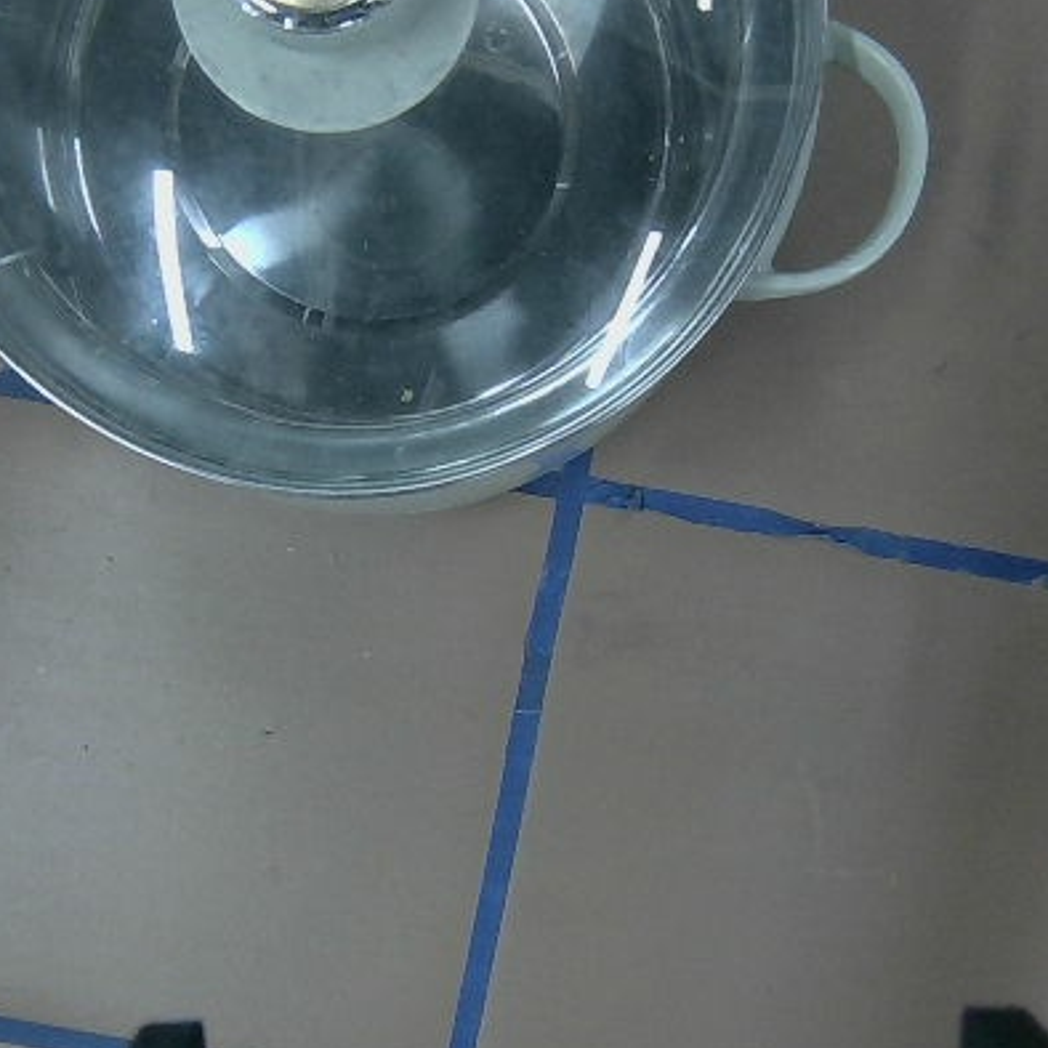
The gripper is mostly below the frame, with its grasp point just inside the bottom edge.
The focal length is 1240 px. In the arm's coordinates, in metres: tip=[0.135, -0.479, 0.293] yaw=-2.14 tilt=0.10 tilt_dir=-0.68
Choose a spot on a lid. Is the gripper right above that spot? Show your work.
Lid: pixel (323, 224)
Spot straight below the gripper: (511, 746)
Offset right in the picture: about -0.060 m
Offset up in the picture: about 0.180 m
Picture right, in the arm's axes = (cos(yaw), sin(yaw)) = (cos(-2.14), sin(-2.14)) = (-0.539, -0.842)
Picture up, in the arm's axes = (-sin(yaw), cos(yaw)) = (0.842, -0.539)
Move = offset right * picture right + offset up * picture up = -0.060 * (-0.539, -0.842) + 0.180 * (0.842, -0.539) = (0.184, -0.047) m
Goal = tip + move = (0.135, -0.479) + (0.184, -0.047) = (0.319, -0.526) m
Distance to move = sqrt(0.184^2 + (-0.047)^2) = 0.190 m
Lined up (within 0.02 m)? 0.190 >= 0.02, so no
